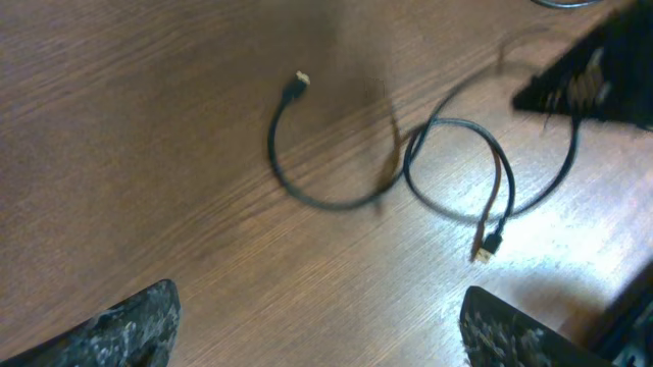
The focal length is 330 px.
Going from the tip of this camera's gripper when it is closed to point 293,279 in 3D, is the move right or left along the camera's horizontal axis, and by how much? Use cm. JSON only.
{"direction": "left", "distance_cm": 2.9}

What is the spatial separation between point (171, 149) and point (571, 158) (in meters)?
0.436

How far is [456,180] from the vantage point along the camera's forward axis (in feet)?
1.139

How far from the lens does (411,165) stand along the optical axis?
337 mm

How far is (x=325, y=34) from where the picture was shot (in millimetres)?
333

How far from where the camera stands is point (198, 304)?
27.4 cm

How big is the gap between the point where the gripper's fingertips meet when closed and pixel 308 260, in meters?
0.209

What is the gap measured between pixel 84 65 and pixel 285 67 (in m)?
0.170

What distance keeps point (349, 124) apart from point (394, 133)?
0.157 ft

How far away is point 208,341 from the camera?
10.73 inches

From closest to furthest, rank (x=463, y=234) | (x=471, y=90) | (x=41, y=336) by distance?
(x=41, y=336)
(x=463, y=234)
(x=471, y=90)

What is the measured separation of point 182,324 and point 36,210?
14.4cm

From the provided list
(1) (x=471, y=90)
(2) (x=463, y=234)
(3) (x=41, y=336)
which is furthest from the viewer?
(1) (x=471, y=90)

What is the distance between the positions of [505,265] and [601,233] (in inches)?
5.57

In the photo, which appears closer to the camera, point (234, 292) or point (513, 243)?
point (234, 292)

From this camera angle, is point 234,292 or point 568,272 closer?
point 234,292

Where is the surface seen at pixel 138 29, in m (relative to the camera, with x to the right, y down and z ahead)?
(-0.167, -0.137, 0.290)

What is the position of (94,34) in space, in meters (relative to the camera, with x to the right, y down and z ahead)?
(-0.200, -0.129, 0.281)

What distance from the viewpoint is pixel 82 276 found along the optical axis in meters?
0.257

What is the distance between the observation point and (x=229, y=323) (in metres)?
0.278

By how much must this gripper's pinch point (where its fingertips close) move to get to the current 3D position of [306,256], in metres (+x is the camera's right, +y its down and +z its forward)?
(-0.018, 0.032, 0.205)

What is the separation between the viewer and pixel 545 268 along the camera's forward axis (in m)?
0.361

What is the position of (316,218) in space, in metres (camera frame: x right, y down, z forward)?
(-0.010, 0.032, 0.307)

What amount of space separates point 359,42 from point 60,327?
1.180 feet

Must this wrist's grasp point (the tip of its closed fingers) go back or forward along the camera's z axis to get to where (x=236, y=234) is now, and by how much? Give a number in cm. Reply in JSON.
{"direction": "forward", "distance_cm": 19.3}

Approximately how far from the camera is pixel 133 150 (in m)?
0.277

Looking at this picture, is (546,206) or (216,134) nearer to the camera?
(216,134)
